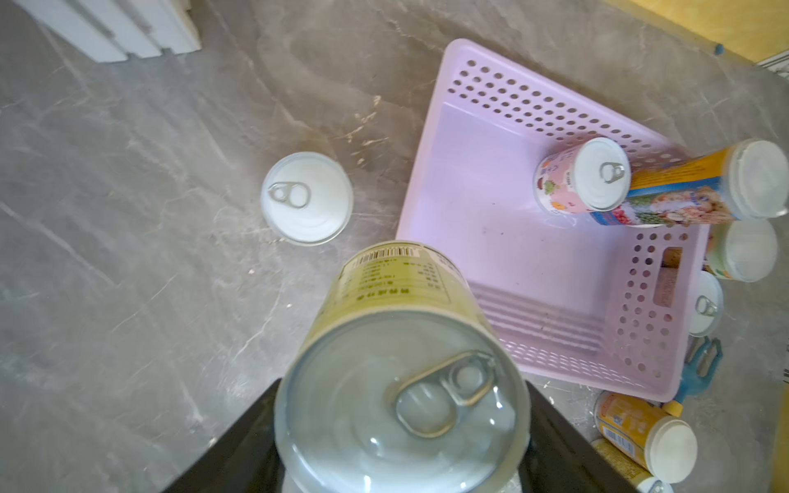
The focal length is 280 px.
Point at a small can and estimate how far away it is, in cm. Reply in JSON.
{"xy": [582, 177], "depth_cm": 29.7}
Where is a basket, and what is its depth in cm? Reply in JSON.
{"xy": [563, 274], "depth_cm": 36.1}
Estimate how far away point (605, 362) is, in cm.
35.4
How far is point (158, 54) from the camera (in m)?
0.262
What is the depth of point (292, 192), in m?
0.235
